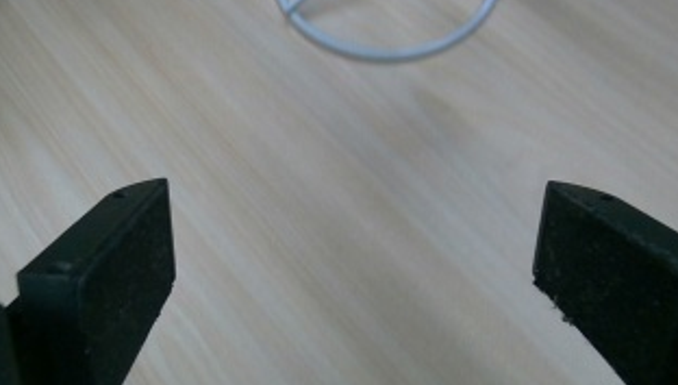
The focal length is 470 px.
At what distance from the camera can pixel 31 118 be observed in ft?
0.835

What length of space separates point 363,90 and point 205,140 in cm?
9.0

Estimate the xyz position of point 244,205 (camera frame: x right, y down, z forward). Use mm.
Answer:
(-48, 6, 237)

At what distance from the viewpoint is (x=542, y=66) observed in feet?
0.850

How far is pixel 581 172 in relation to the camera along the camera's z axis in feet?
0.790

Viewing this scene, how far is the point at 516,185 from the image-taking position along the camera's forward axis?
0.239 m

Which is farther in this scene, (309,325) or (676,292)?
(309,325)

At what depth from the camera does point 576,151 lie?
0.801 ft

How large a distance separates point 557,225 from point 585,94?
0.622 ft

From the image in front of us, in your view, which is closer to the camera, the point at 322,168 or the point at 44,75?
the point at 322,168

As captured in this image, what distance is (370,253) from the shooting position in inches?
9.04

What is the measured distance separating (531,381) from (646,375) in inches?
6.03

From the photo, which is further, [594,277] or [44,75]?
[44,75]

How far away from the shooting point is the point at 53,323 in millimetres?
62

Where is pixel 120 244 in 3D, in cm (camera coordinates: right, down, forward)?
(-3.4, 0.8, 7.2)

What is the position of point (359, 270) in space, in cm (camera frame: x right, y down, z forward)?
(0.9, 3.7, 22.7)

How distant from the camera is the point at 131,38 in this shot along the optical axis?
0.884 feet

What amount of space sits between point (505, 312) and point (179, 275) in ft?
0.504

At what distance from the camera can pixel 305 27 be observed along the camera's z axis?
263 mm

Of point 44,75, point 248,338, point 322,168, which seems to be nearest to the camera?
point 248,338

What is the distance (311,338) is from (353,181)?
0.256 feet

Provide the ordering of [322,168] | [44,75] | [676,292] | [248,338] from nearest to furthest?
[676,292] → [248,338] → [322,168] → [44,75]

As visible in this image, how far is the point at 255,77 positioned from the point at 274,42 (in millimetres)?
25
